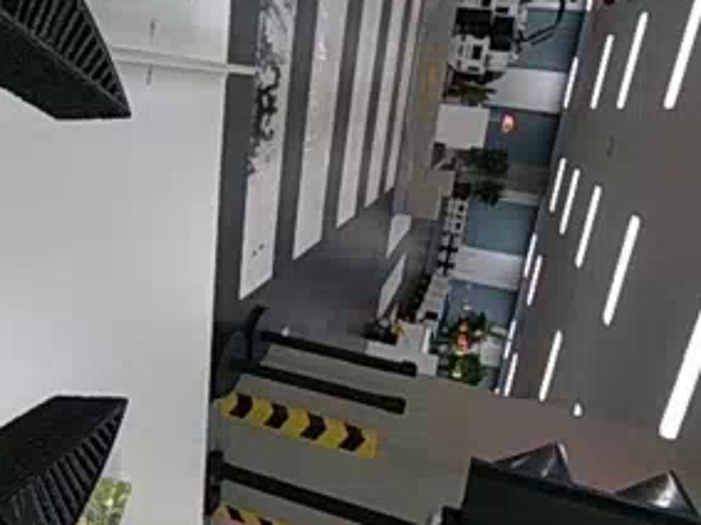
Figure out whether point (298, 362) or point (506, 105) is nearer the camera. -> point (298, 362)
Point (392, 90) to point (283, 444), how far? -> roughly 12.3 ft
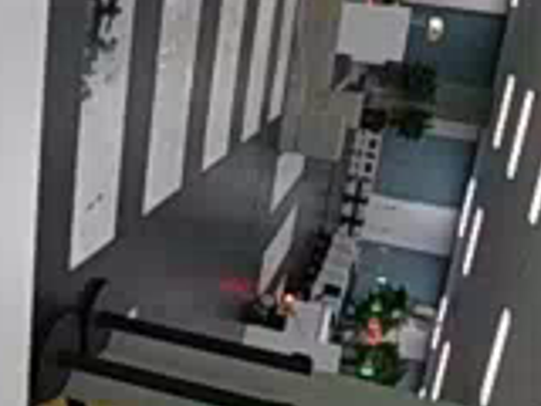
Figure out whether point (275, 137) or point (82, 52) is nearer the camera. -> point (82, 52)
Point (82, 52) to point (1, 15), how far? -> roughly 6.3 ft
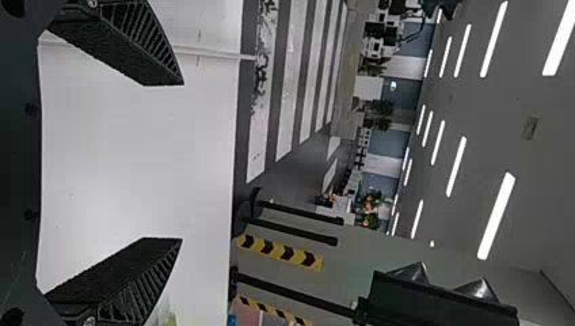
Figure out whether point (459, 212) or point (553, 109) is nearer the camera. -> point (553, 109)
Point (288, 193) to point (459, 212), how far? -> roughly 10.4 ft
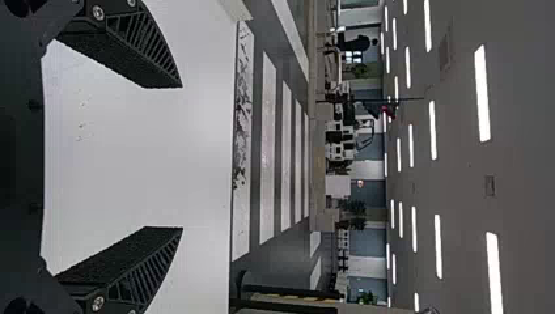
Figure out whether point (456, 186) or point (279, 121) is nearer the camera. -> point (279, 121)
Point (478, 28) to point (456, 186), how far? -> roughly 8.0 ft
